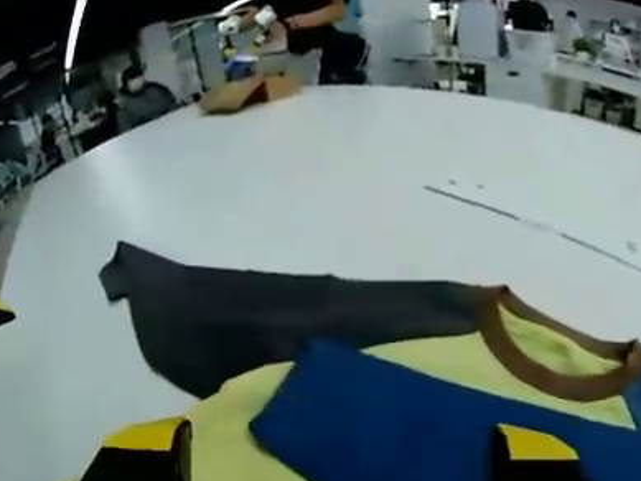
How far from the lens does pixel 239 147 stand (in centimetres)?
69.3

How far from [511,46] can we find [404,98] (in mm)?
1607

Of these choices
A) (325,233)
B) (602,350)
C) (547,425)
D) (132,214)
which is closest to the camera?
(547,425)

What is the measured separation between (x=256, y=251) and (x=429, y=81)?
2979 millimetres

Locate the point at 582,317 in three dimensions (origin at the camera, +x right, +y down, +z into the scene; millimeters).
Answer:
(199, 55, 206)

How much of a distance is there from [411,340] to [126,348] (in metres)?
0.240

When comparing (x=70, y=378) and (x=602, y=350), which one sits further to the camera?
(x=70, y=378)

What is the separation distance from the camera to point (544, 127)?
56.9 cm

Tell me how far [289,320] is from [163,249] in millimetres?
221

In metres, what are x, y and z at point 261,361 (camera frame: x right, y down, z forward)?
(-0.042, 0.083, 0.230)

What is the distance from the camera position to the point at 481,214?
13.48 inches

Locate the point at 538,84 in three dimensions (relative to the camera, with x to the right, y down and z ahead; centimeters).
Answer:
(132.6, -99.5, 170.8)

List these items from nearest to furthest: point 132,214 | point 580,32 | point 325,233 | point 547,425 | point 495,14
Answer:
point 547,425 < point 325,233 < point 132,214 < point 495,14 < point 580,32

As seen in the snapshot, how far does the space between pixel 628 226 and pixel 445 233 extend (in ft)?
0.747

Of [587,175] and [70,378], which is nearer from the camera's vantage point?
[70,378]

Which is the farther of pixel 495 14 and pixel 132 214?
pixel 495 14

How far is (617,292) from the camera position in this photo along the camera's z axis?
0.214 m

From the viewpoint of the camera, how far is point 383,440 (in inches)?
6.48

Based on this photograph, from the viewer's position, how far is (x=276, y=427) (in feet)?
0.591

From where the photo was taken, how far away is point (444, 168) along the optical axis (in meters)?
0.448

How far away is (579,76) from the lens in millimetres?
1558

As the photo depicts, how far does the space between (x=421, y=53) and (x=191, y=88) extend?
3.508 meters

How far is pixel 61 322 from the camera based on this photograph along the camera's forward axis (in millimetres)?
313
